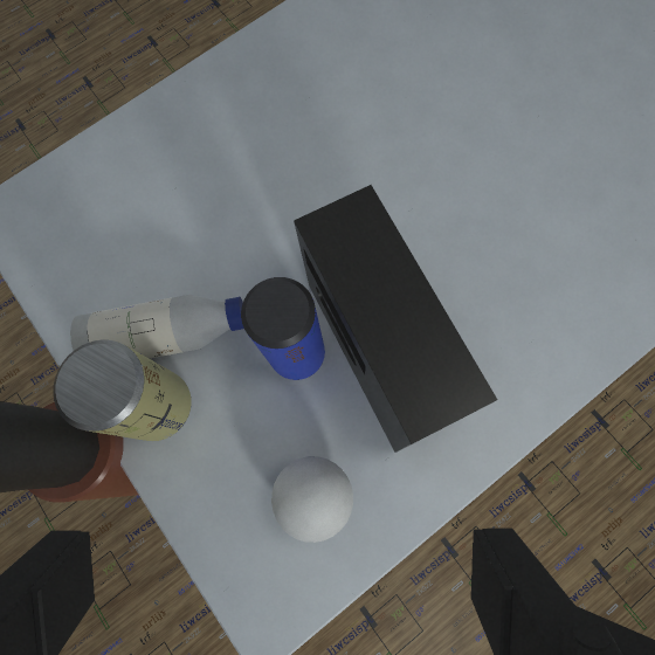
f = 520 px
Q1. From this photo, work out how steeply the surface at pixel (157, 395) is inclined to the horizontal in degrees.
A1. Approximately 90°.

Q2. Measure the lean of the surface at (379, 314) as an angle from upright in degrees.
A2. Approximately 90°.

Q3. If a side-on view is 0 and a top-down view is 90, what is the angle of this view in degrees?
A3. Approximately 74°.

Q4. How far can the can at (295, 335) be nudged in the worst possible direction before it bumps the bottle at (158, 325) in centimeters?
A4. Approximately 2.2 centimetres.

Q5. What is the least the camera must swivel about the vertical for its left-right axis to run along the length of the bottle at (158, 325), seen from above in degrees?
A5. Approximately 10°.

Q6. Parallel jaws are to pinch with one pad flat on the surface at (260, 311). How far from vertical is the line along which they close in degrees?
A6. Approximately 0°.

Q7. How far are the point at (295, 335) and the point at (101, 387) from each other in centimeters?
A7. Approximately 14.3 centimetres.

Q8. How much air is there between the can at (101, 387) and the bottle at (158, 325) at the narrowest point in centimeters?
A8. Approximately 0.7 centimetres.

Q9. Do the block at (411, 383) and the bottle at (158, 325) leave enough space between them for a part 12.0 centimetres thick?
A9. No.

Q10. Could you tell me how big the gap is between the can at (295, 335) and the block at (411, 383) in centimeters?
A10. Approximately 1.3 centimetres.

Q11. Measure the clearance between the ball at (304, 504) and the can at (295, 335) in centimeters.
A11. Approximately 7.1 centimetres.

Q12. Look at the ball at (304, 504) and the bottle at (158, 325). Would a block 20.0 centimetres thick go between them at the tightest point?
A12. No.

